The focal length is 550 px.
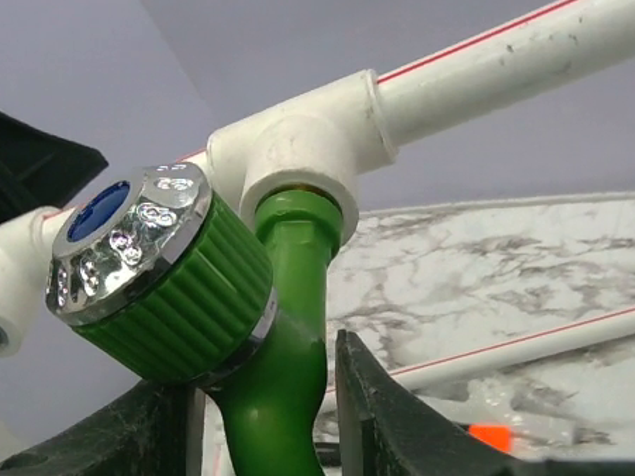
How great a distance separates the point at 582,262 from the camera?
24.15 inches

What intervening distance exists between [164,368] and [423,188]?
0.757 metres

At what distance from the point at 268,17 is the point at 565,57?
639mm

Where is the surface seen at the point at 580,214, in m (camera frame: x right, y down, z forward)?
(0.313, -0.027, 0.673)

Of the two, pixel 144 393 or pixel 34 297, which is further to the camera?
pixel 34 297

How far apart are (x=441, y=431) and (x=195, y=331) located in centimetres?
4.3

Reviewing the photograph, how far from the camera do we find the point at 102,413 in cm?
9.0

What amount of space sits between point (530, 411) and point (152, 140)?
0.626m

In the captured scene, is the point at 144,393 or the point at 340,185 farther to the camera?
the point at 340,185

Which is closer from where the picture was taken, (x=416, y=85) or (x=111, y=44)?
(x=416, y=85)

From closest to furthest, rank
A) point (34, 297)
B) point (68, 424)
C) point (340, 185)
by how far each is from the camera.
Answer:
1. point (340, 185)
2. point (34, 297)
3. point (68, 424)

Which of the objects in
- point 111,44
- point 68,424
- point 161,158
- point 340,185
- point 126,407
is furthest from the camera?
point 161,158

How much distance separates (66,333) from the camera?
2.283 ft

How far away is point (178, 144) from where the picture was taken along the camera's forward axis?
864 mm

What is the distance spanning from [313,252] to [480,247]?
59.5 centimetres

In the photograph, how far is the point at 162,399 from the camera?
0.097 metres

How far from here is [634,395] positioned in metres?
0.470

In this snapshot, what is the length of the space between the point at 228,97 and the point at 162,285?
2.745ft

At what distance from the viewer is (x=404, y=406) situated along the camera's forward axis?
9.4 cm

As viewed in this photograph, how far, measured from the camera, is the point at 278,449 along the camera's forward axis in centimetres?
11.0

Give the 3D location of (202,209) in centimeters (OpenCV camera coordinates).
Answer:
(-1.9, -0.5, 9.1)

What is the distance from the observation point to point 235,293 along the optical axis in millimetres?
96

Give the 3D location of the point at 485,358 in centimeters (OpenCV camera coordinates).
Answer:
(16.4, 11.8, 54.0)
